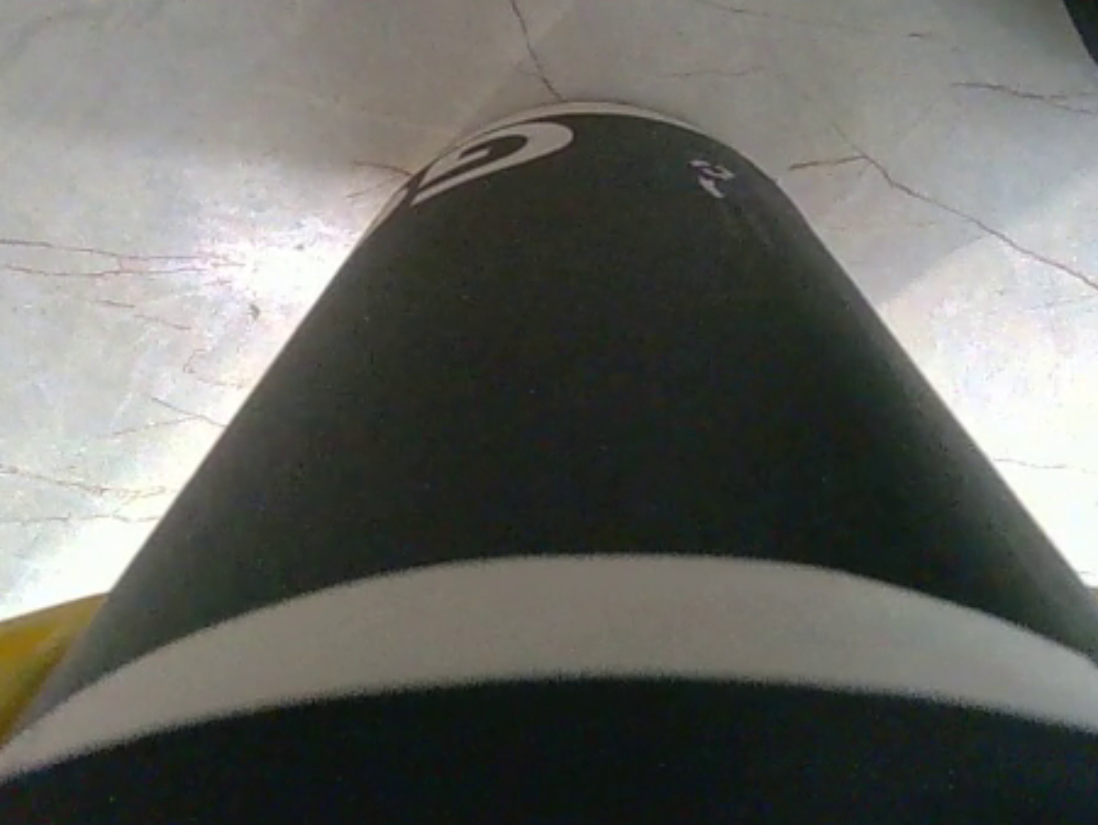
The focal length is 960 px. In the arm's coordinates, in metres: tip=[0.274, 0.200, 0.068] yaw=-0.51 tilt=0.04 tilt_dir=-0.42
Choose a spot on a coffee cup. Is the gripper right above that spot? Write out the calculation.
Coffee cup: pixel (574, 423)
Spot straight below the gripper: (581, 346)
Offset right in the picture ~ -0.002 m
Offset up in the picture ~ 0.038 m (measured parallel to the ground, though from here the point appears below the landing spot)
Picture right, in the arm's axes = (cos(yaw), sin(yaw)) = (cos(-0.51), sin(-0.51)) = (0.873, -0.488)
Picture up, in the arm's axes = (-sin(yaw), cos(yaw)) = (0.488, 0.873)
Move = offset right * picture right + offset up * picture up = -0.002 * (0.873, -0.488) + 0.038 * (0.488, 0.873) = (0.017, 0.034) m
Goal = tip + move = (0.274, 0.200) + (0.017, 0.034) = (0.291, 0.234) m
Length of the move = sqrt(0.017**2 + 0.034**2) = 0.038 m
Lined up (within 0.02 m)? 0.038 >= 0.02, so no
